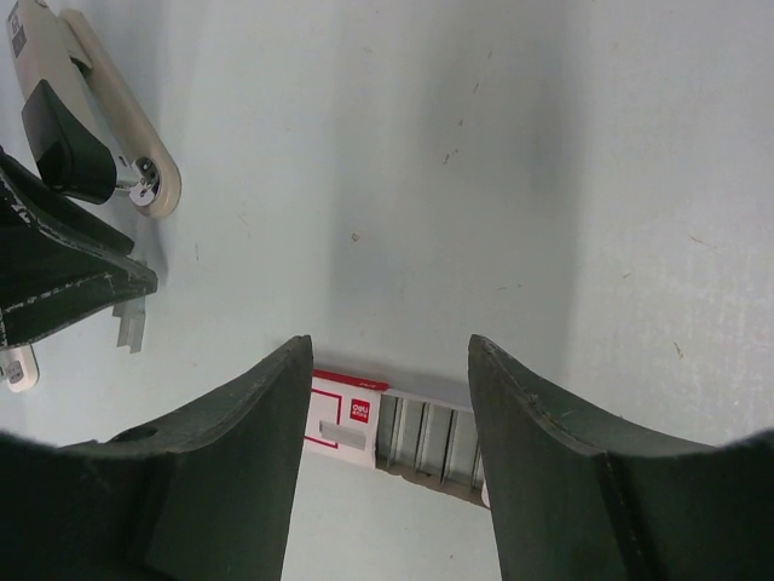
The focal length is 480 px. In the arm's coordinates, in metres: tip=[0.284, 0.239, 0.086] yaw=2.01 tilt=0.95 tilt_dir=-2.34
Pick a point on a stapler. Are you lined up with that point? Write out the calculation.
Stapler: pixel (98, 148)
Going straight down, the gripper lands at: (454, 330)
Gap right in the image ≈ -0.169 m
Gap up in the image ≈ 0.089 m
Image right, in the arm's axes = (cos(yaw), sin(yaw)) = (cos(2.01), sin(2.01)) = (-0.425, 0.905)
Image up, in the arm's axes = (-sin(yaw), cos(yaw)) = (-0.905, -0.425)
Move = gap right × image right + gap up × image up = -0.169 × (-0.425, 0.905) + 0.089 × (-0.905, -0.425) = (-0.009, -0.191) m
Target = tip + move = (0.284, 0.239) + (-0.009, -0.191) = (0.275, 0.048) m
Length of the move = √((-0.009)² + (-0.191)²) = 0.191 m
Lined up (within 0.02 m)? 0.191 ≥ 0.02, so no
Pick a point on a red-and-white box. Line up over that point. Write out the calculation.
Red-and-white box: pixel (342, 420)
Going straight down, the gripper lands at: (454, 330)
Gap right in the image ≈ -0.053 m
Gap up in the image ≈ -0.044 m
Image right, in the arm's axes = (cos(yaw), sin(yaw)) = (cos(2.01), sin(2.01)) = (-0.425, 0.905)
Image up, in the arm's axes = (-sin(yaw), cos(yaw)) = (-0.905, -0.425)
Move = gap right × image right + gap up × image up = -0.053 × (-0.425, 0.905) + (-0.044) × (-0.905, -0.425) = (0.062, -0.029) m
Target = tip + move = (0.284, 0.239) + (0.062, -0.029) = (0.346, 0.210) m
Length of the move = √(0.062² + (-0.029)²) = 0.068 m
Lined up before the move (within 0.02 m)? 0.068 ≥ 0.02, so no
